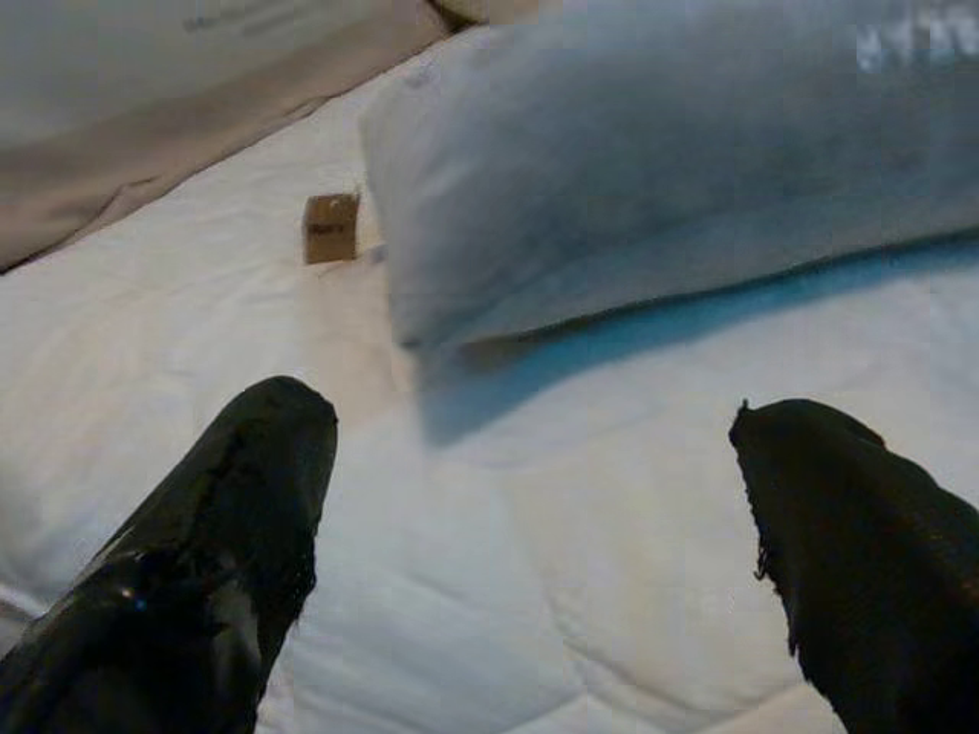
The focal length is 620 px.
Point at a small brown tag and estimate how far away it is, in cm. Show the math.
Position in the image: (329, 227)
Edges: (331, 194), (331, 262)
Size in pixels = 262 - 194 = 68 px
True size: about 4.7 cm
Depth = focal length * true size / size in pixels = 620 * 4.7 / 68 = 42.9 cm
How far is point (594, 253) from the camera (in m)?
0.270
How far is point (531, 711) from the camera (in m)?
0.216
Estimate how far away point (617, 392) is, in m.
0.285
